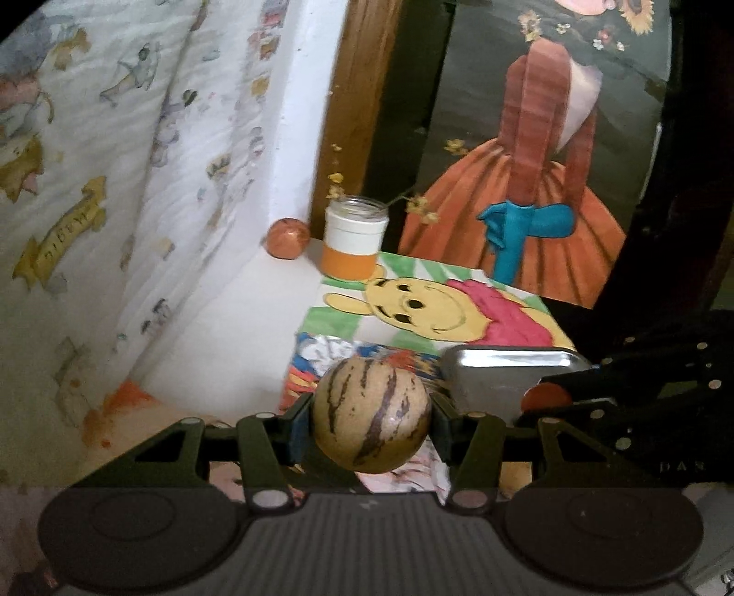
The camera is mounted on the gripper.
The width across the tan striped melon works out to 5 cm.
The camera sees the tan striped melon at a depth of 12 cm.
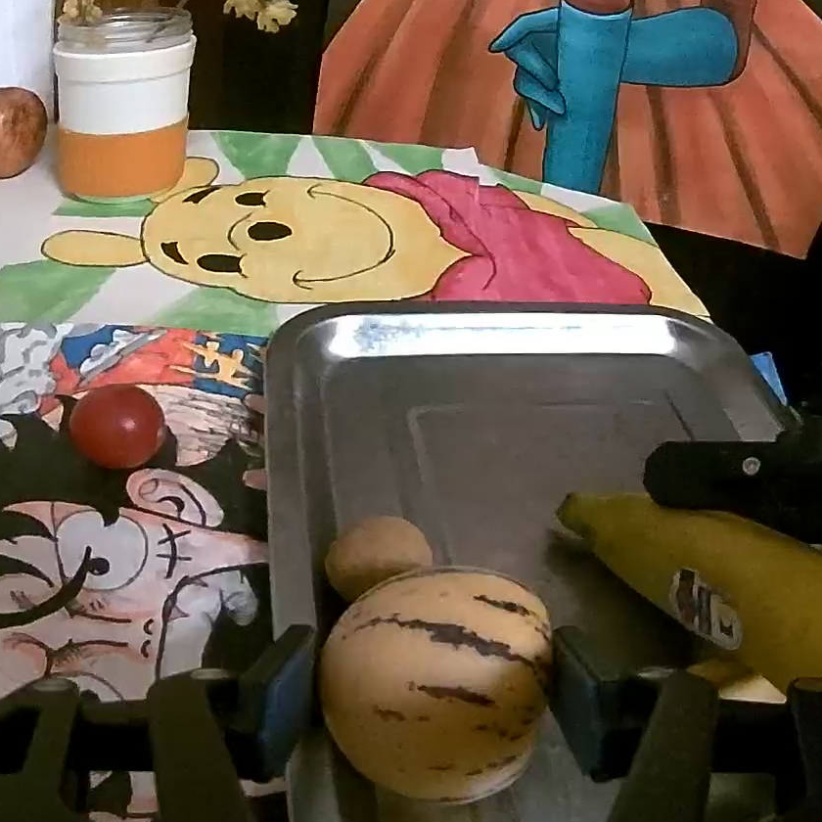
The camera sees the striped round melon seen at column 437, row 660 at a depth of 12 cm.
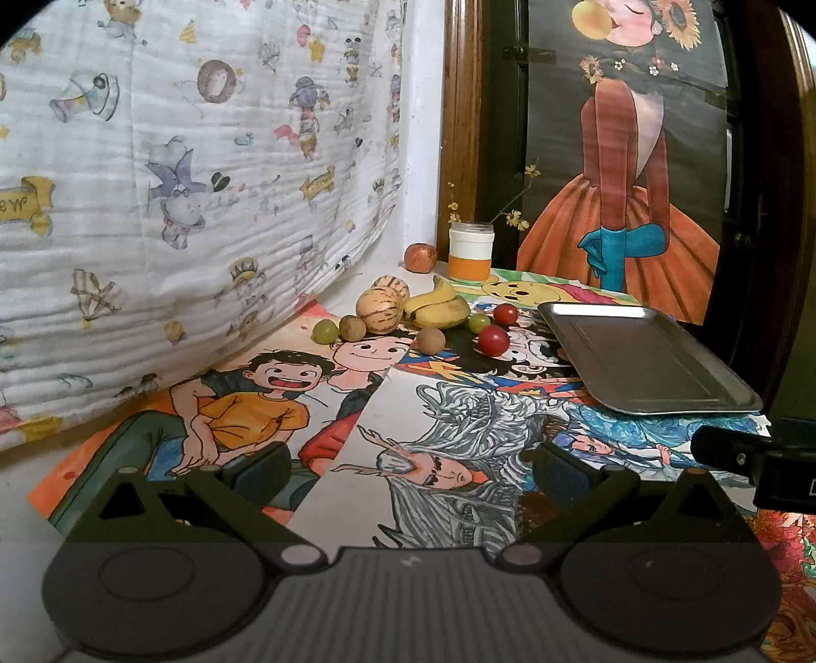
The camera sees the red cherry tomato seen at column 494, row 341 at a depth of 37 cm.
